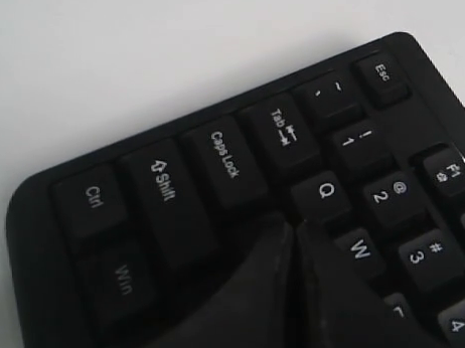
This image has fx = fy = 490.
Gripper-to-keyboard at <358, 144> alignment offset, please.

Depth aside, aligning with the keyboard at <358, 144> needs a move of 2.1 centimeters to the right and 2.1 centimeters up.

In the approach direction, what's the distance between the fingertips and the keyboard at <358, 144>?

The remaining forward travel before the fingers are even with the keyboard at <358, 144> is 4.0 centimeters.

